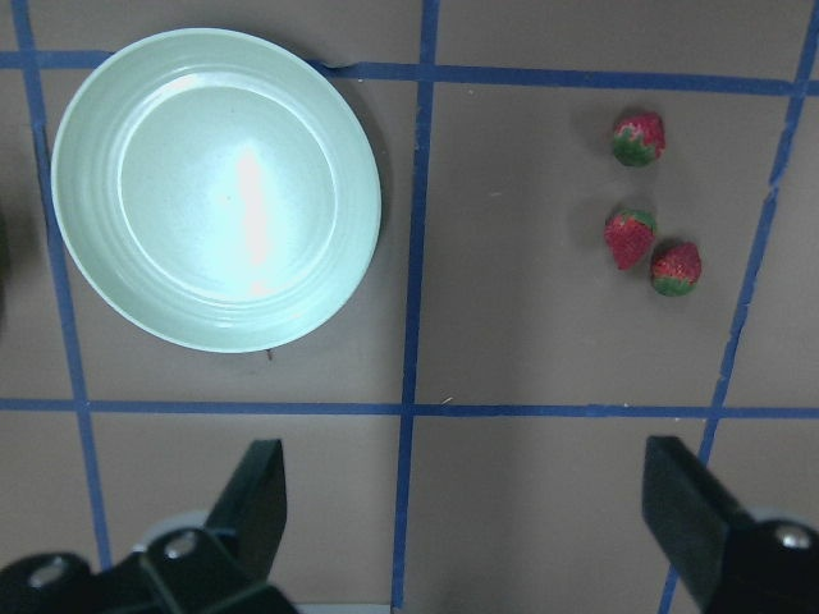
- Which would be harder to squeeze onto a nearly full shelf, the plate @ column 218, row 191 or the small red strawberry @ column 630, row 230?
= the plate
- Which would take less wrapping paper to cover completely, the small red strawberry @ column 630, row 230 or the plate @ column 218, row 191?
= the small red strawberry
- Should the camera pan left to bring the plate @ column 218, row 191 to the centre of the shot?
= yes
